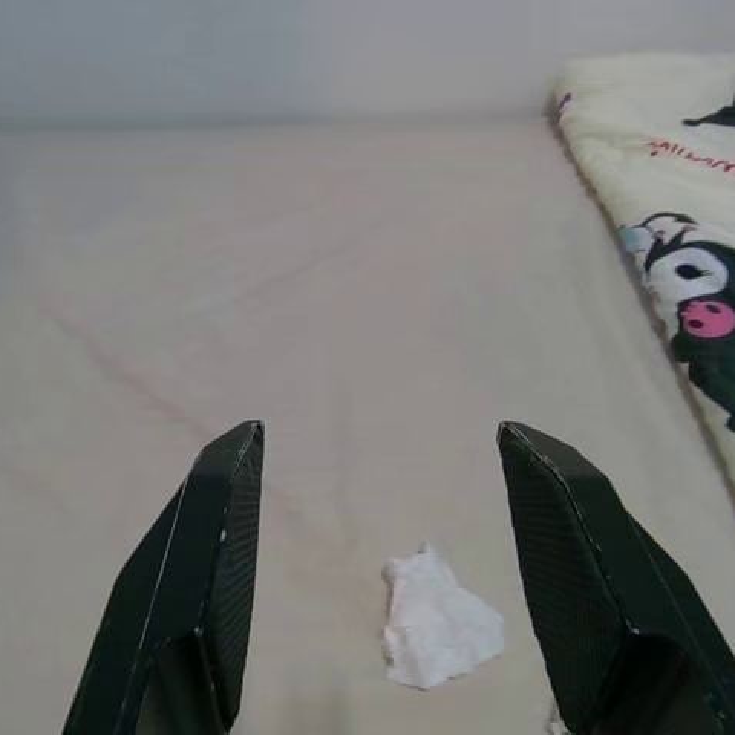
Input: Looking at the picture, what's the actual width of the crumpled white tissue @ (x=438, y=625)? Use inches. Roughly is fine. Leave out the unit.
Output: 3
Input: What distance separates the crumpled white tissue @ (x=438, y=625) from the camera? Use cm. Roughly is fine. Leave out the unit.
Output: 38
